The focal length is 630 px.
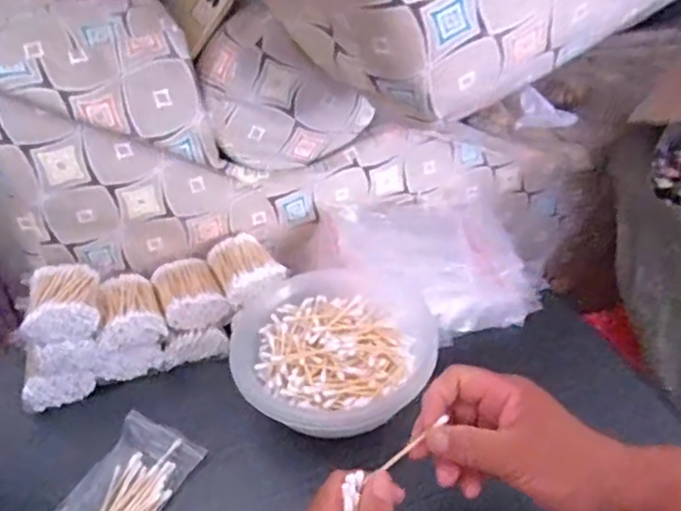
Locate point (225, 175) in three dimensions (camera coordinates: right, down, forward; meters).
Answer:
(-0.108, -0.076, 0.591)

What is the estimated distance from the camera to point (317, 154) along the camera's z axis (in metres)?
0.628

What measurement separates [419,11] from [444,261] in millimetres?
274

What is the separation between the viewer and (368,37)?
1.463 ft

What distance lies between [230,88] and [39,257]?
9.01 inches

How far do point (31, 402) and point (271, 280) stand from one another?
0.766ft

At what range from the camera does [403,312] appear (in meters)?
0.560

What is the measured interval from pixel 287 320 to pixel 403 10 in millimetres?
272

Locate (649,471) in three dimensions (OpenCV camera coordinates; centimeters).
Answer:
(18.2, 12.7, 37.4)

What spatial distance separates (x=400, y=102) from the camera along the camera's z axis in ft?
1.590

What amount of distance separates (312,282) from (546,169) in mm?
360

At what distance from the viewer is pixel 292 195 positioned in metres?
0.640

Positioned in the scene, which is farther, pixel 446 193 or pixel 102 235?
pixel 446 193

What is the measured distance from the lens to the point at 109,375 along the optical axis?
22.34 inches

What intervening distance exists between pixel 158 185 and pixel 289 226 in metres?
0.144

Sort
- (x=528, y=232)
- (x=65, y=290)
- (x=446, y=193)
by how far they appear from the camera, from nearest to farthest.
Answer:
(x=65, y=290)
(x=446, y=193)
(x=528, y=232)

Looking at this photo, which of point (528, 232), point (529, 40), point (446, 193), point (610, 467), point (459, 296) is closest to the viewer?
point (610, 467)

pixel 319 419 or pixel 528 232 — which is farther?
pixel 528 232

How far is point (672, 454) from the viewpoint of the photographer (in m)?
0.379

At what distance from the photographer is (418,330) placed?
55.0cm

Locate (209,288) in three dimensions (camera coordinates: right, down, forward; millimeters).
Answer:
(-124, 31, 594)

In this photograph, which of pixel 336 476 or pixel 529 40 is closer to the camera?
pixel 336 476

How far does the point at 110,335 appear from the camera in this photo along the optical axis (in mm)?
544
